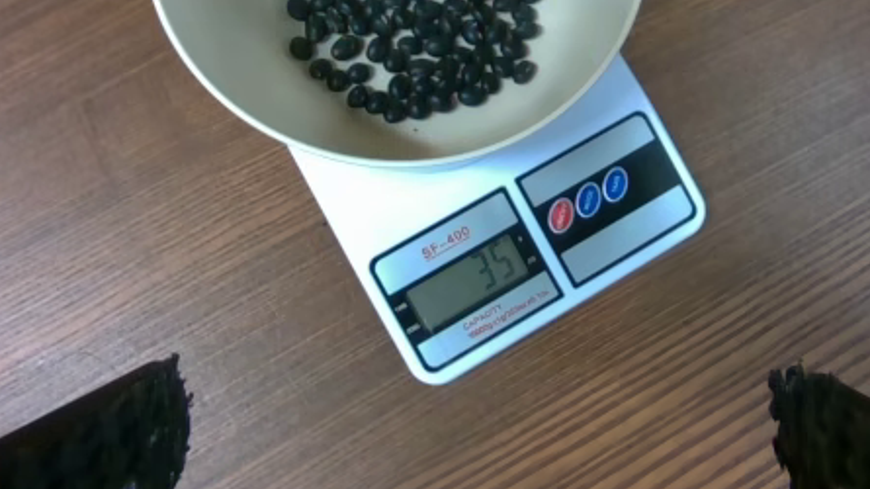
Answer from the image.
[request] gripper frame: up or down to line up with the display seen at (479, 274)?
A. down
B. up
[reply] A. down
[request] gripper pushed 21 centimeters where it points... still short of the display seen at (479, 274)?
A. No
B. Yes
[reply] A. No
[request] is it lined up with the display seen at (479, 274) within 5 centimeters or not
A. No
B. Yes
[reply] A. No
